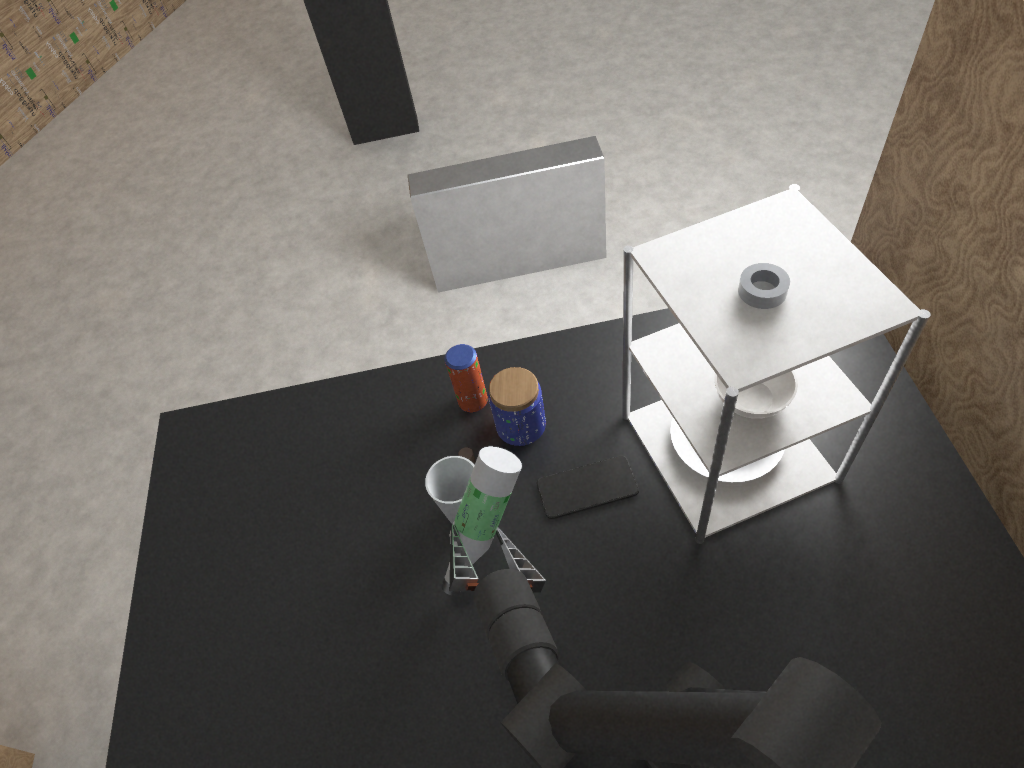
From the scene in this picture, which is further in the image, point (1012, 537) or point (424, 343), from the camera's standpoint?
point (424, 343)

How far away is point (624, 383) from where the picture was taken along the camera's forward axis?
1.143 m

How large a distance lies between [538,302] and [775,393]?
5.379ft

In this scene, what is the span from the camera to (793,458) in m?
1.138

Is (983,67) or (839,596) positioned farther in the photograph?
(839,596)

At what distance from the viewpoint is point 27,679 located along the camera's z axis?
1984mm

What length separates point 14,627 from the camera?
207.9cm

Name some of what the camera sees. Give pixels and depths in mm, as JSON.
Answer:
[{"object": "bottle", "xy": [484, 503], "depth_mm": 961}, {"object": "cup", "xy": [449, 483], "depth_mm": 1138}]

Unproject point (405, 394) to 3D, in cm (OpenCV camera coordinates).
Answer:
(-19.4, 1.9, 131.3)

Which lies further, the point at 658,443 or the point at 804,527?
the point at 658,443

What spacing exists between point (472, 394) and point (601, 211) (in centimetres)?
143.7

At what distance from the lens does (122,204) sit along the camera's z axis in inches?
126.18

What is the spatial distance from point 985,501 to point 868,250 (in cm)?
45.5

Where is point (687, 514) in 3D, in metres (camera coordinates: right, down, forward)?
(0.268, 0.200, 1.105)

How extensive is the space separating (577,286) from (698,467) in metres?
1.539

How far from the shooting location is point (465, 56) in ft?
11.750

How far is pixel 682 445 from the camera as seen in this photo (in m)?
1.160

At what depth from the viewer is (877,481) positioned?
3.633ft
